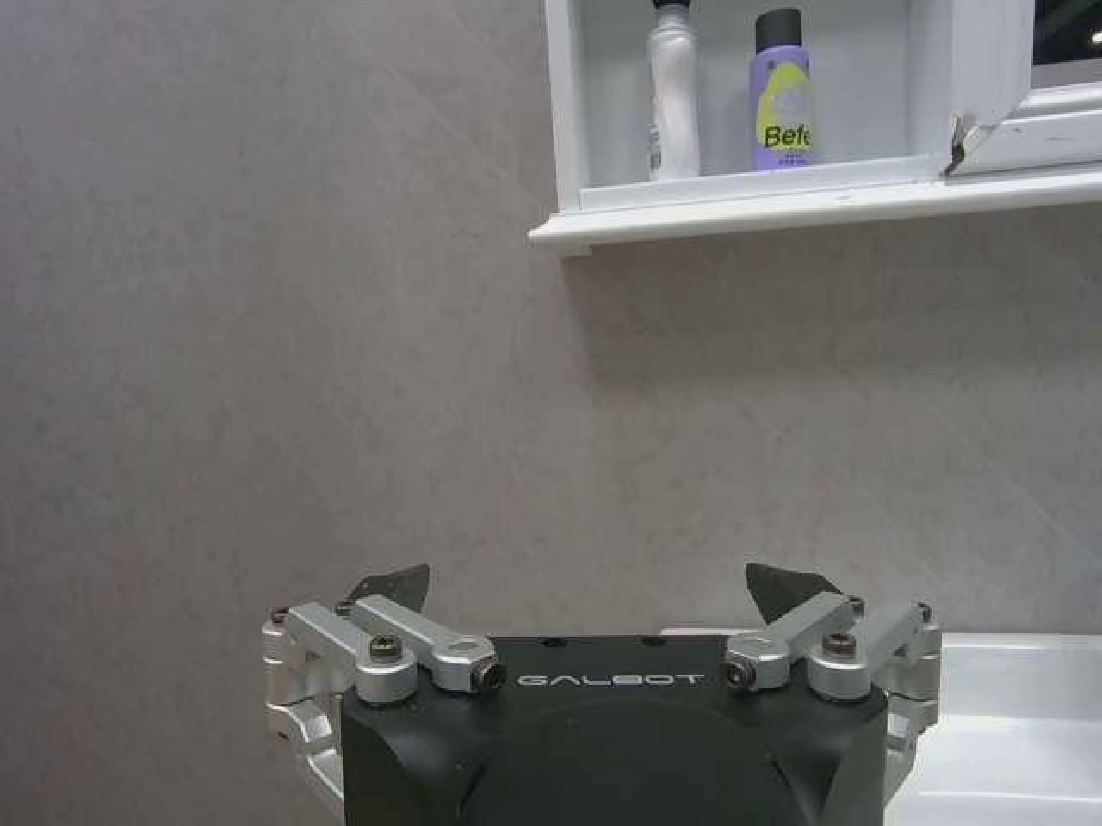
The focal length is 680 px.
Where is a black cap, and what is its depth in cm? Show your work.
Pixel: (779, 26)
Opposite edges: (756, 31), (802, 25)
Size in pixels = sqrt((802 - 756)**2 + (31 - 25)**2) = 46 px
Real size ~ 3.4 cm
Depth = focal length * real size / size in pixels = 680 * 3.4 / 46 = 50.3 cm
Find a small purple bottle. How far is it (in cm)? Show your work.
Pixel: (782, 64)
Opposite edges: (752, 90), (810, 88)
Size in pixels = sqrt((810 - 752)**2 + (90 - 88)**2) = 58 px
Real size ~ 4.3 cm
Depth = focal length * real size / size in pixels = 680 * 4.3 / 58 = 50.4 cm
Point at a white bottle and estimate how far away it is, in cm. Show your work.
Pixel: (675, 133)
Opposite edges: (652, 90), (695, 89)
Size in pixels = sqrt((695 - 652)**2 + (90 - 89)**2) = 43 px
Real size ~ 3.4 cm
Depth = focal length * real size / size in pixels = 680 * 3.4 / 43 = 53.8 cm
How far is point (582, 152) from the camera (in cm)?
56.5
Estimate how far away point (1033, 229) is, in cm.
56.3
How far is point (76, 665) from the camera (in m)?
0.83
